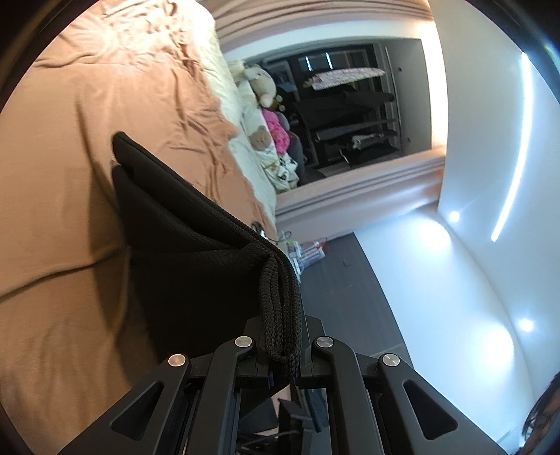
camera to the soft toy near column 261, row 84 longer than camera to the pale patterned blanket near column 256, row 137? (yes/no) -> no
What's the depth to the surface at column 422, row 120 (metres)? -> 1.54 metres
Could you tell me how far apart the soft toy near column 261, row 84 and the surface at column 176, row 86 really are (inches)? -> 42 inches
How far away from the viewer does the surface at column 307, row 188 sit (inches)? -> 71 inches
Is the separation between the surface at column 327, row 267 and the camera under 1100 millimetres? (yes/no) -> no
